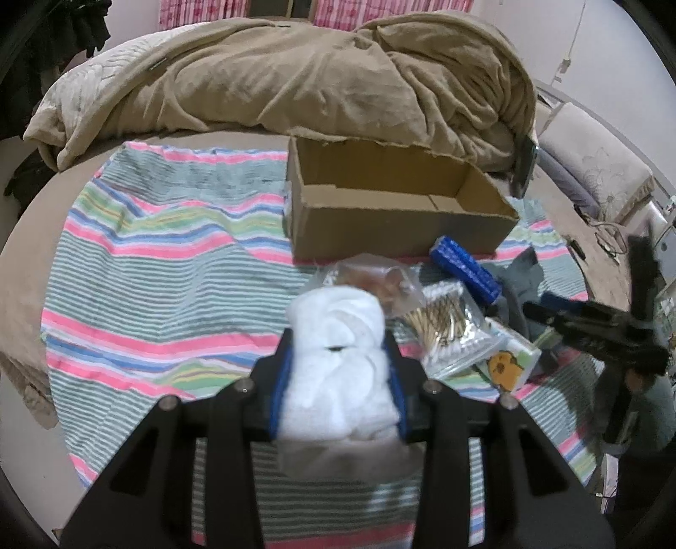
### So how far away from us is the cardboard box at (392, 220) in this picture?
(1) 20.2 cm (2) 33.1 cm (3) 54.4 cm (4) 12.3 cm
(1) 20.2 cm

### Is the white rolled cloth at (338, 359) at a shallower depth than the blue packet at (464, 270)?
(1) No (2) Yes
(2) Yes

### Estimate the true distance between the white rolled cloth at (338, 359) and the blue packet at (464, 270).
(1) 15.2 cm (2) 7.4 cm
(1) 15.2 cm

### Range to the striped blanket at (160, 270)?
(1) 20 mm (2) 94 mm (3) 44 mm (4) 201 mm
(4) 201 mm

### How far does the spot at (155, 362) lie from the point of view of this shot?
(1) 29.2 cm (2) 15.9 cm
(2) 15.9 cm

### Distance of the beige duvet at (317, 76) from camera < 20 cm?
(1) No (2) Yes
(1) No

